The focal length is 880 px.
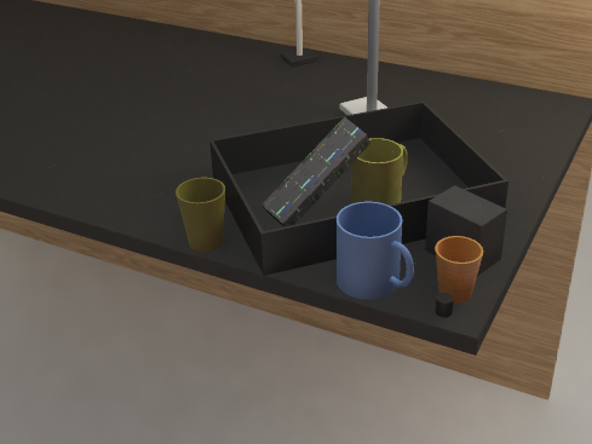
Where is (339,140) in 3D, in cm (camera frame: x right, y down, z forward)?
(6.7, -12.4, 134.1)

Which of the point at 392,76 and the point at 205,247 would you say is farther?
the point at 392,76

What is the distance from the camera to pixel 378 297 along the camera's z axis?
123.9cm

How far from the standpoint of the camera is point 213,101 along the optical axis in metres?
1.78

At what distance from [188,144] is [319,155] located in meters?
0.38

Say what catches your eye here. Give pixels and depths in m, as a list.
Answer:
- cup (458, 274): 1.190 m
- cap (444, 305): 1.191 m
- mug (379, 174): 1.359 m

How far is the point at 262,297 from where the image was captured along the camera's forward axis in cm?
249.5

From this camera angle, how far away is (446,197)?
128.9 centimetres

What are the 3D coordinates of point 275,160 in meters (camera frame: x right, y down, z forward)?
(-0.036, -0.109, 1.546)

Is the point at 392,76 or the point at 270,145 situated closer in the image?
the point at 270,145

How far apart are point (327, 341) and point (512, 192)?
105.2cm

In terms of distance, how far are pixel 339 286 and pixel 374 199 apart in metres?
0.19

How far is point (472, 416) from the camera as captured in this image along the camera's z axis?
2163 millimetres

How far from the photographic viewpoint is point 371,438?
2113 mm

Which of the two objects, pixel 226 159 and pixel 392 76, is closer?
pixel 226 159

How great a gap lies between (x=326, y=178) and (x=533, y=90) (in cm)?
66.5

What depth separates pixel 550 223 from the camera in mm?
1938

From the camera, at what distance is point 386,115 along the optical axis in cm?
157.3
